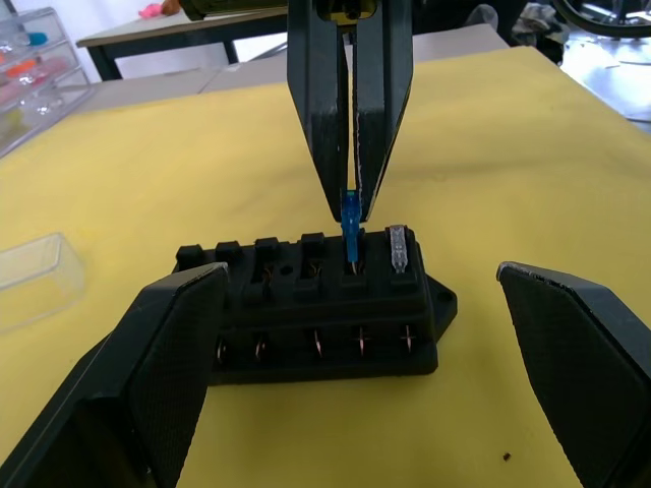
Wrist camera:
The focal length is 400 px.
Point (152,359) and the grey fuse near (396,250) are 7.8cm apart.
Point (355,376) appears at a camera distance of 12.8cm.
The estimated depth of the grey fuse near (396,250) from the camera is 12.0cm.
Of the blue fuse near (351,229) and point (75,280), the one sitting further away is point (75,280).
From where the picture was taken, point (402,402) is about 12.0cm away.
